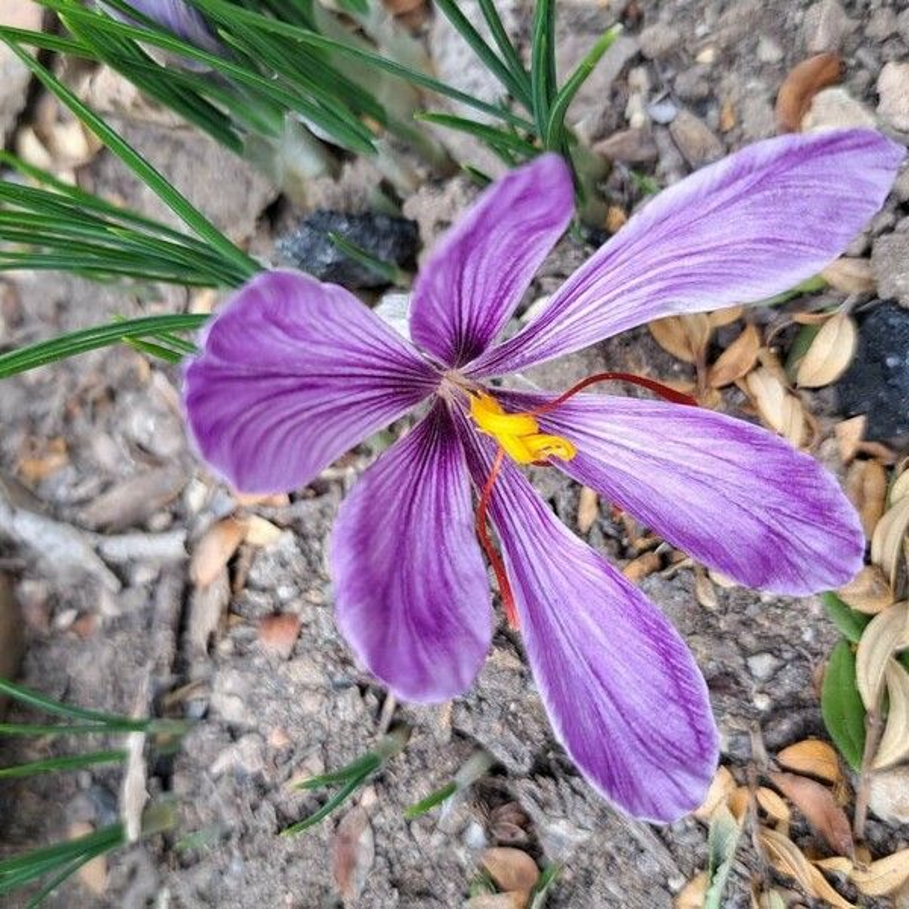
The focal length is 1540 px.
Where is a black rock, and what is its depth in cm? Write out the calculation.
Location: (358, 234)
Edge pixels: (278, 249), (418, 241)
Apparent span = √((418 - 278)² + (249 - 241)²) = 140 px
True span ≈ 1.9 cm
Distance = focal length · true span / apparent span = 1540 · 1.9 / 140 = 20.9 cm
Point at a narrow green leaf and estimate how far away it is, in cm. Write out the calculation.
Location: (844, 705)
Edge pixels: (837, 644), (853, 768)
Apparent span = √((853 - 837)² + (768 - 644)²) = 125 px
True span ≈ 1.5 cm
Distance = focal length · true span / apparent span = 1540 · 1.5 / 125 = 18.5 cm
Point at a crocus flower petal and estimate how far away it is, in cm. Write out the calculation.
Location: (715, 241)
Edge pixels: (470, 368), (900, 147)
Apparent span = √((900 - 470)² + (368 - 147)²) = 483 px
True span ≈ 4.5 cm
Distance = focal length · true span / apparent span = 1540 · 4.5 / 483 = 14.3 cm
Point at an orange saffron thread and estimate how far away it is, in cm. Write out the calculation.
Location: (491, 549)
Edge pixels: (496, 452), (509, 626)
Apparent span = √((509 - 496)² + (626 - 452)²) = 174 px
True span ≈ 1.8 cm
Distance = focal length · true span / apparent span = 1540 · 1.8 / 174 = 15.9 cm
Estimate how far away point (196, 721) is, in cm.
20.9
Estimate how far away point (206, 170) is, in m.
0.219
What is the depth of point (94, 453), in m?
0.227
